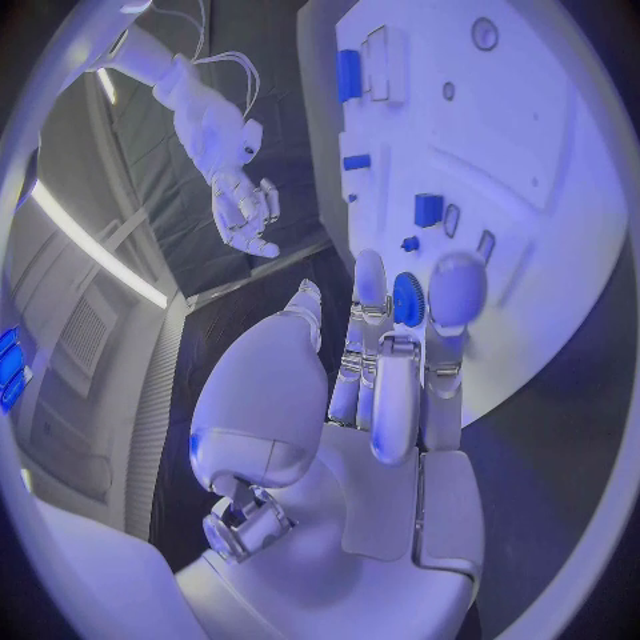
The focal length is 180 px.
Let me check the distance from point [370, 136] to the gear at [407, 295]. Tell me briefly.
roughly 19.2 centimetres
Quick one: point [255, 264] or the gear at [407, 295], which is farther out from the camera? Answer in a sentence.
That would be point [255, 264].
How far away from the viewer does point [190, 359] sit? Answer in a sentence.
It's 101.3 centimetres away.
